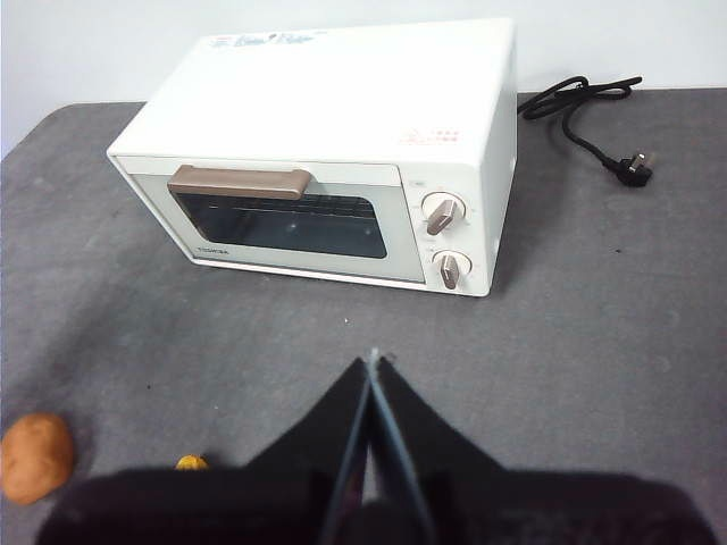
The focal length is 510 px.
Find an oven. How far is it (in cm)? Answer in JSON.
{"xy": [329, 148], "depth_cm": 42.0}
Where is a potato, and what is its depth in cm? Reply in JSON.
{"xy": [36, 454], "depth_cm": 47.8}
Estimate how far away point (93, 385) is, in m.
0.576
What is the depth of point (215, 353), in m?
0.569
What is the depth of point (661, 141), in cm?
62.4
